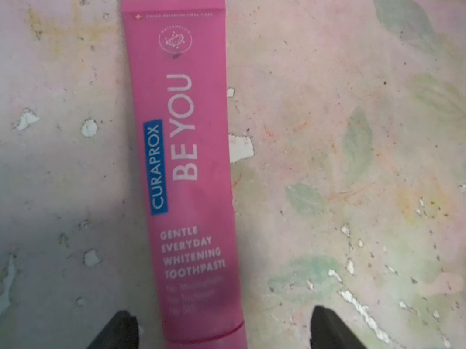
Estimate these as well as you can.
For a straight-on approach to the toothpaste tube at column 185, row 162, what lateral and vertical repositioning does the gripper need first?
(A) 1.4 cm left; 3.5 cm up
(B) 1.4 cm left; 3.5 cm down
A
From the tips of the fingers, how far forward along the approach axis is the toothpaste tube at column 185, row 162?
3.0 cm
